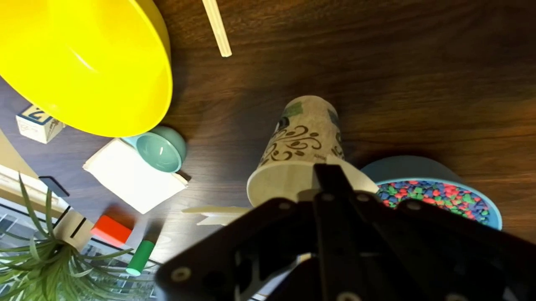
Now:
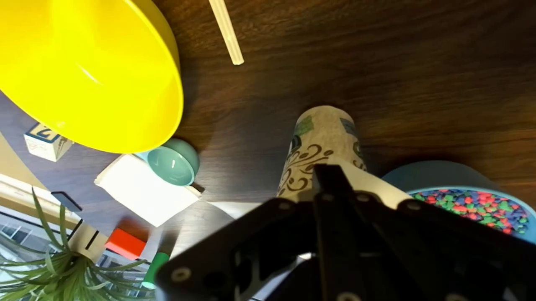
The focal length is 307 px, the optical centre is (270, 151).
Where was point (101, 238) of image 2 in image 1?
[87, 226]
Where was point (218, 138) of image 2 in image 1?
[206, 127]
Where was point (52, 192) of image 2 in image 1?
[40, 177]
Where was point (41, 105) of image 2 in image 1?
[35, 87]
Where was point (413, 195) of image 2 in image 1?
[385, 187]
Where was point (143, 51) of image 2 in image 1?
[135, 40]
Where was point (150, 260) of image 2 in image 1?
[135, 248]
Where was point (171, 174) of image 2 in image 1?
[158, 161]
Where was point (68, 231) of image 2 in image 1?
[54, 220]
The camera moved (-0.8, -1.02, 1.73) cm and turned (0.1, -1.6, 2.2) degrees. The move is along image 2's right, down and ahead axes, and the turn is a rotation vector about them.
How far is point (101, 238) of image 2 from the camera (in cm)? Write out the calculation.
Match in image 1: (87, 226)
Lens distortion: small
With the camera's turn undone = (87, 226) rotated by (-0.1, 1.6, -2.2) degrees = (101, 232)
Shift in y = 232 − 238 = -6 px, too small to triangulate
Depth ≈ 91.9 cm
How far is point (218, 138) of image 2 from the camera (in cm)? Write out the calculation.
Match in image 1: (206, 127)
Lens distortion: small
With the camera's turn undone = (206, 127) rotated by (-0.1, 1.6, -2.2) degrees = (214, 130)
Shift in y = 130 − 138 = -8 px, too small to triangulate
Depth ≈ 35.9 cm
